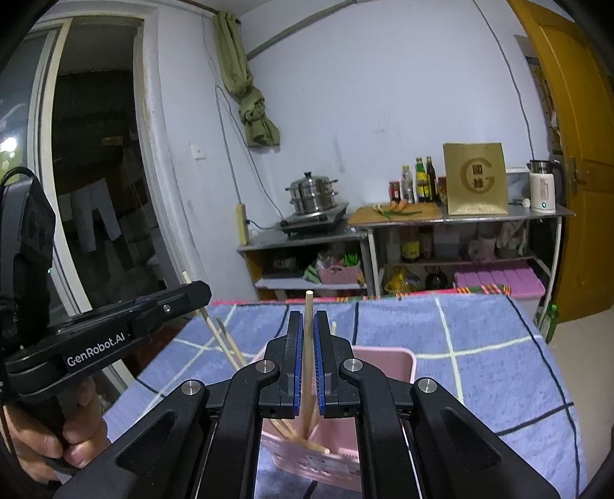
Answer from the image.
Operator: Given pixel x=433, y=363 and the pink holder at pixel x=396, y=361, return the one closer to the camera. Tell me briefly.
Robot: the pink holder at pixel x=396, y=361
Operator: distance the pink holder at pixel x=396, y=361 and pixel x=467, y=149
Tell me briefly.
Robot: Around 95.2 centimetres, point to point.
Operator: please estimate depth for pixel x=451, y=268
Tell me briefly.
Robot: 126.2 centimetres or so.
